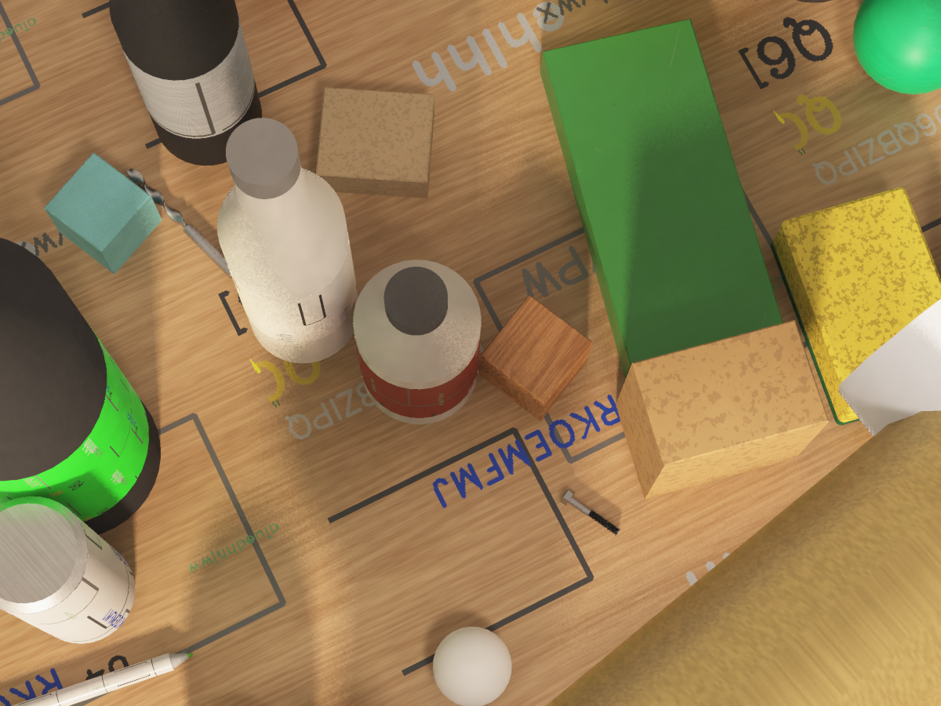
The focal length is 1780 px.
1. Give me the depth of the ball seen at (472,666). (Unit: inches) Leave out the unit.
34.5
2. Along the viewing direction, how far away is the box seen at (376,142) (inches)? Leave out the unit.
37.9
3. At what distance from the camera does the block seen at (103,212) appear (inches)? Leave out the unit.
36.8
